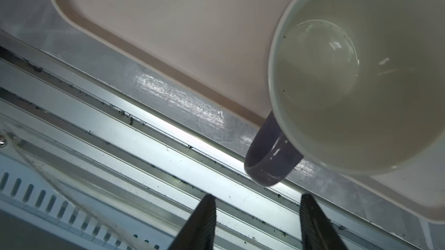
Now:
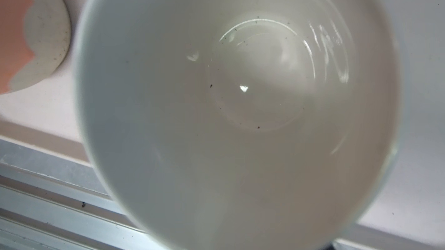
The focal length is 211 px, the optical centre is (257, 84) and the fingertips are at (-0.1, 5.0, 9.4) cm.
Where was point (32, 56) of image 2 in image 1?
out of view
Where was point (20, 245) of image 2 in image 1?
[51, 147]
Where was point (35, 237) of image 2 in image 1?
[67, 143]
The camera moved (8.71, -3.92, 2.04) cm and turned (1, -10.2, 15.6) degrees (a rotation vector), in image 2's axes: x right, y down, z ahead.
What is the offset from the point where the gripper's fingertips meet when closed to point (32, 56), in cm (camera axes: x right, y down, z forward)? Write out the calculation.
Same point in image 1: out of view, so can't triangulate
Depth by eye: about 12.5 cm
Right of the camera = (x - centre x) * depth / focal length = (32 - 257) * 12.5 / 211 = -13.3 cm
Down from the camera = (y - centre y) * depth / focal length = (56 - 84) * 12.5 / 211 = -1.7 cm
From the fingertips = (right, down, depth) - fingertips = (-13.3, -1.7, 12.5) - (-0.1, 5.0, 9.4) = (-13.2, -6.7, 3.1) cm
Would closing now pinch that exact spot? no
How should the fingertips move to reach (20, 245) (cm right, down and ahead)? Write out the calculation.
Same point in image 1: (51, 147)
Lens distortion: small
With the camera's turn undone = (51, 147) rotated by (-1, 10.2, -15.6) degrees = (133, 185)
Parallax in x = 133 - 20 = 113 px
Pixels from centre = 133 - 257 = -124 px
Depth = (focal length * move right - pixels from centre * move ahead) / parallax = (211 * 8.71 - (-124) * 2.04) / 113 = (1837.81 - (-252.96)) / 113 = 2090.77 / 113 = 18.5 cm
Right of the camera: about -20.8 cm
Down from the camera: about 13.3 cm
From the fingertips = (right, down, depth) - fingertips = (-20.8, 13.3, 18.5) - (-0.1, 5.0, 9.4) = (-20.7, 8.3, 9.1) cm
Would closing now pinch that exact spot? no
